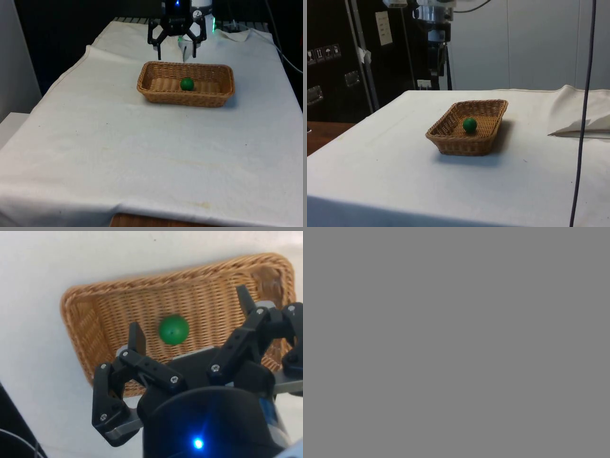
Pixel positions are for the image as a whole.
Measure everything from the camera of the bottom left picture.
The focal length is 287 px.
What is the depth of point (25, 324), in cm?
47.4
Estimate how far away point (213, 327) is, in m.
0.438
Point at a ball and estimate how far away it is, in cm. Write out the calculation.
Location: (174, 330)
Edge pixels: (158, 329), (189, 329)
Span in pixels = 189 - 158 = 31 px
Physical span ≈ 4.5 cm
Distance = focal length × physical span / span in pixels = 287 × 4.5 / 31 = 41.7 cm
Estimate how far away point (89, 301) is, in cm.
41.6
